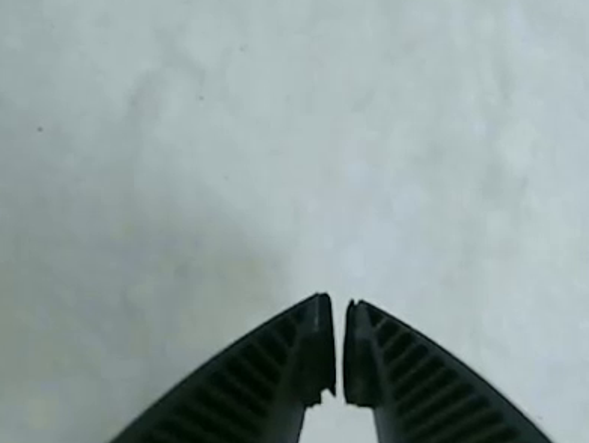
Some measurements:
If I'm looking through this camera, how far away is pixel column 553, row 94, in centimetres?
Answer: 15.1 centimetres
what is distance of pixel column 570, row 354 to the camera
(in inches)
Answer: 5.9 inches
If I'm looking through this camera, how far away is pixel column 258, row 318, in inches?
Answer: 5.8 inches
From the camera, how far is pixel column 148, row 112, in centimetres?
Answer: 14.8 centimetres
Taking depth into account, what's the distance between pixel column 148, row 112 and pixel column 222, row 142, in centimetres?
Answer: 1.6 centimetres
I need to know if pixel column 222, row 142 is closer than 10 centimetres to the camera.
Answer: No
